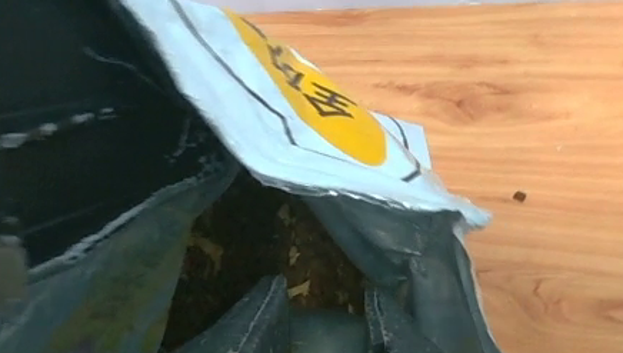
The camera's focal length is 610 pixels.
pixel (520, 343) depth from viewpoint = 14.4 in.
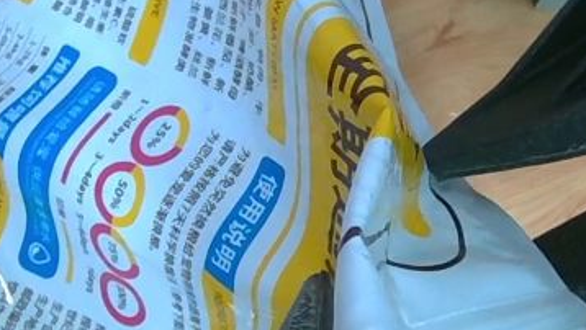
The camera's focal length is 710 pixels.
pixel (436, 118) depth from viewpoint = 15.8 in.
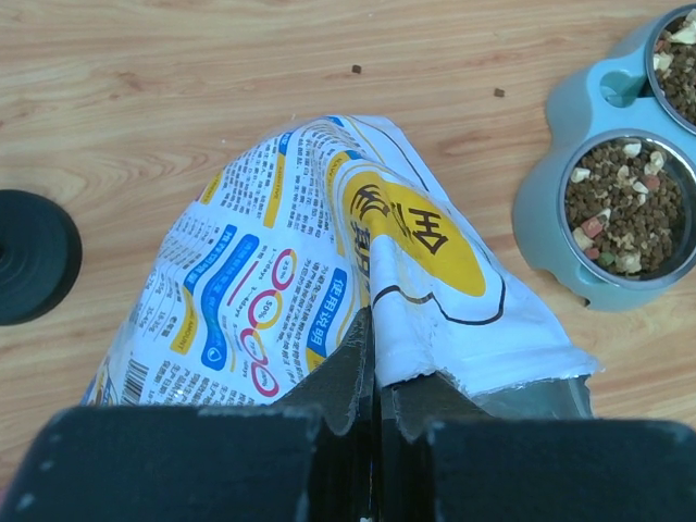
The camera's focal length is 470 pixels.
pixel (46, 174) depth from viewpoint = 16.2 in.
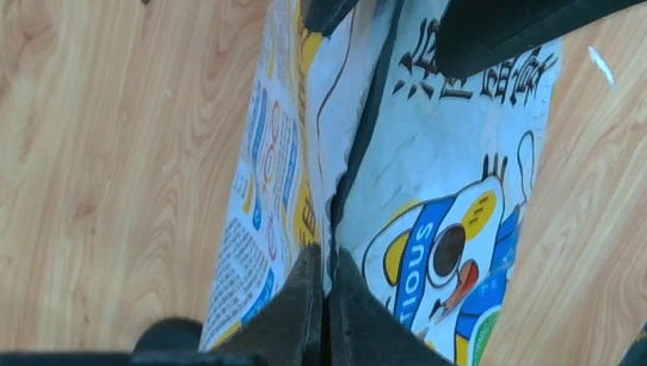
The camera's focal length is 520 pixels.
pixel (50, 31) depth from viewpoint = 17.5 in.
